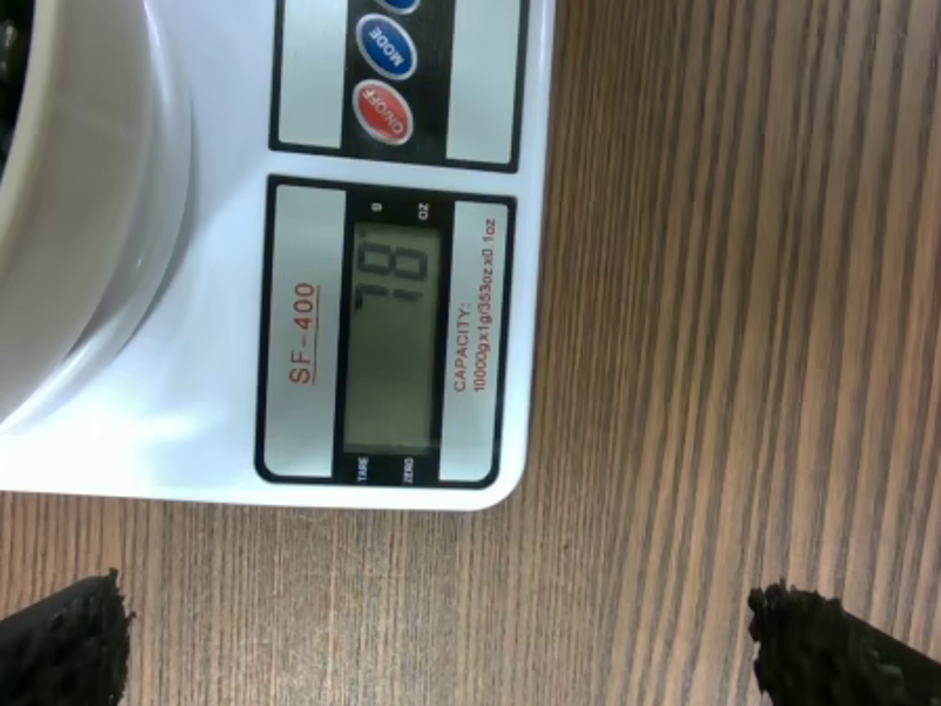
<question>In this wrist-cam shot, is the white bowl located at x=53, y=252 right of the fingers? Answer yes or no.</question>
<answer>no</answer>
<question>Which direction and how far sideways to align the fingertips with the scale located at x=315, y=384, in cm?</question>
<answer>left 3.2 cm</answer>
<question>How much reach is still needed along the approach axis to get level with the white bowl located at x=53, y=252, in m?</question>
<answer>around 0.008 m</answer>
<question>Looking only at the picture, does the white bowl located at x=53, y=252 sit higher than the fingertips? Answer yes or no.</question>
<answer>yes</answer>
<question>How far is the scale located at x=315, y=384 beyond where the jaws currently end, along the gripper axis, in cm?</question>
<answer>around 6.6 cm</answer>
